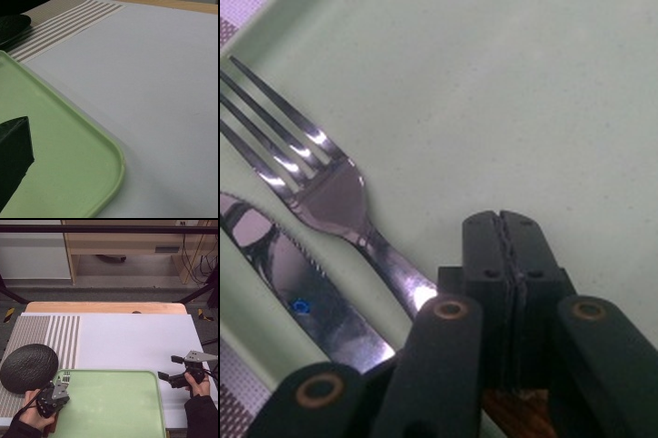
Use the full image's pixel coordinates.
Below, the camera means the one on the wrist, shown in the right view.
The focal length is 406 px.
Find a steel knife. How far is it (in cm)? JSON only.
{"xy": [284, 270], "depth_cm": 12.0}
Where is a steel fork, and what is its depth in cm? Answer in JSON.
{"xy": [319, 183], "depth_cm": 12.6}
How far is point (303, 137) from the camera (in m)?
0.131
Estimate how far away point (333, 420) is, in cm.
5.0
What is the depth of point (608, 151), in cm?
11.7
